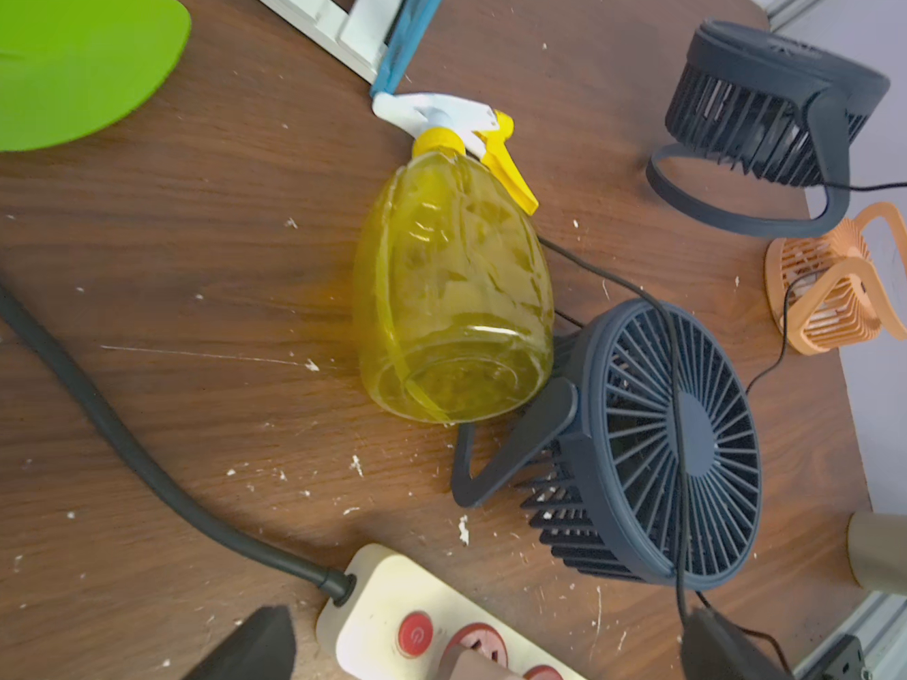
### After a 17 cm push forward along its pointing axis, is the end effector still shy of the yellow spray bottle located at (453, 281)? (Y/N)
N.

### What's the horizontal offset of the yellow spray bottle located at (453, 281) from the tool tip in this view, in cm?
Left: 1.1 cm.

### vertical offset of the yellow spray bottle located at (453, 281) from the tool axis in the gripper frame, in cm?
Up: 3.1 cm.

